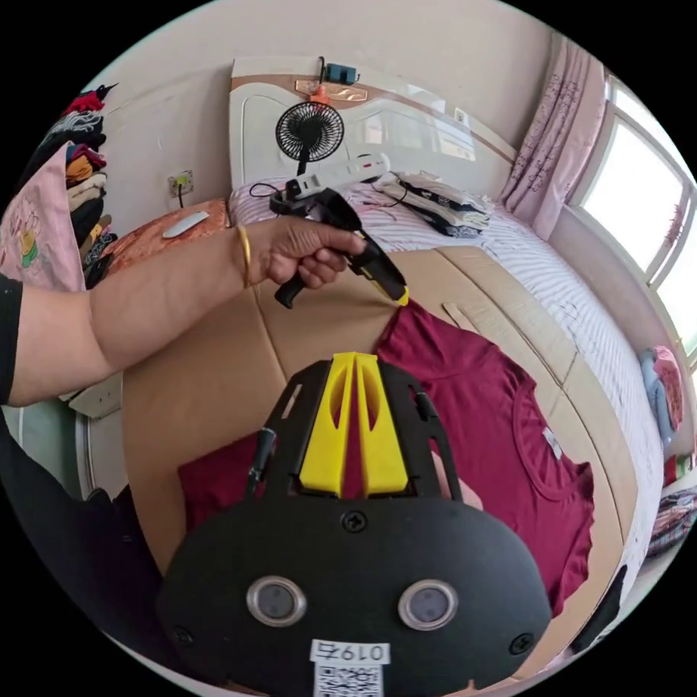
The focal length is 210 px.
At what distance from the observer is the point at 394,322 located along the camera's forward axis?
0.369 metres

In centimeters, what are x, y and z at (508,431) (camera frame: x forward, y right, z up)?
(27.4, 26.0, -13.2)

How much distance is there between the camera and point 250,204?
2.018 feet

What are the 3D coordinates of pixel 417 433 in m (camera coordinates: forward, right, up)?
(0.072, 0.025, -0.031)

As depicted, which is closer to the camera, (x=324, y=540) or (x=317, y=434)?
(x=324, y=540)

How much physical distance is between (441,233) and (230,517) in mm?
937

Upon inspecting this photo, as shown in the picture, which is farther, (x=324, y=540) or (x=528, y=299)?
(x=528, y=299)

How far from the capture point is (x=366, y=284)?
426 millimetres

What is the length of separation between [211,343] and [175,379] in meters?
0.080

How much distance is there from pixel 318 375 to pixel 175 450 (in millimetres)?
259

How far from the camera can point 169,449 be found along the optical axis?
20.0 centimetres

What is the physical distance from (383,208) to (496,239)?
2.103ft

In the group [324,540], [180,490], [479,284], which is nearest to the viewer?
[324,540]

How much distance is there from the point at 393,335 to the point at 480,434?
207 millimetres

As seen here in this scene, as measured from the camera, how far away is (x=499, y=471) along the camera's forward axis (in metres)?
0.234

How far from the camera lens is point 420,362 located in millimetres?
325

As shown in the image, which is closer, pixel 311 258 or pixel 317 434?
pixel 317 434

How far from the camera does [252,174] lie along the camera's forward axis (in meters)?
0.672

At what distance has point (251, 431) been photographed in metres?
0.234

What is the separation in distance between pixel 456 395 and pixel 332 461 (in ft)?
0.955

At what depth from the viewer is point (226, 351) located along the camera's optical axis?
0.293 meters

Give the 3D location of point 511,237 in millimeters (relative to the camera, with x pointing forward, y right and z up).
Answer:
(982, 991, 691)

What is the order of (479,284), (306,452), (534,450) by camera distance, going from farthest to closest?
(479,284)
(534,450)
(306,452)
